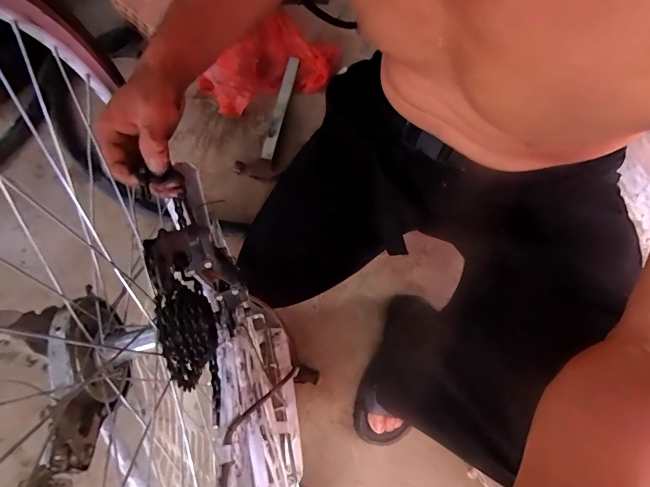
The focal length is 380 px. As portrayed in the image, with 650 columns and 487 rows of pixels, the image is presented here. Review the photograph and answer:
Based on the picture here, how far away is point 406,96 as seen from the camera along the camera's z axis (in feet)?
1.375

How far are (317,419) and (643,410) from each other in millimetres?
593

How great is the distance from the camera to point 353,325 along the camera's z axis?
0.793 meters

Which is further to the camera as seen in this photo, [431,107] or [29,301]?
[29,301]

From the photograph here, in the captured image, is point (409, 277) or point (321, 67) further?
point (321, 67)

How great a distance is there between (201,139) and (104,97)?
462 mm

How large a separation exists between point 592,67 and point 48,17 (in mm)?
396

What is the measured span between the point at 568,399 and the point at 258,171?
28.81 inches

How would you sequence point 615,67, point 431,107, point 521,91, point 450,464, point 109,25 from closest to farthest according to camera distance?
point 615,67 → point 521,91 → point 431,107 → point 450,464 → point 109,25

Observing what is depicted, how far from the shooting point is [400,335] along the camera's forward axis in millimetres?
606

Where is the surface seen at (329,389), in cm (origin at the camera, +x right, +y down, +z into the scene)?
(0.9, 29.0, 75.7)

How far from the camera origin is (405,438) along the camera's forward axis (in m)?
0.744

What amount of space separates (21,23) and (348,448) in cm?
76.4

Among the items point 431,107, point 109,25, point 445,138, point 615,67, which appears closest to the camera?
point 615,67

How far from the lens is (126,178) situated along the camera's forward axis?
370 mm

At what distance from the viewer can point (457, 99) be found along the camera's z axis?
0.344 meters

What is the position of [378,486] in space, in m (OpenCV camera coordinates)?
(0.102, 0.462, 0.727)

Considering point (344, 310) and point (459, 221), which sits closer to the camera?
point (459, 221)

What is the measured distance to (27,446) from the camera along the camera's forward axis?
71.1cm

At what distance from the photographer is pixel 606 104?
0.694 feet

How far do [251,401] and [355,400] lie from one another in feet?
1.370

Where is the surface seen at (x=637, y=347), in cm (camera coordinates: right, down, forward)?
(21.3, 7.1, 25.7)

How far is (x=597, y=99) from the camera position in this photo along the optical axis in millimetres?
208
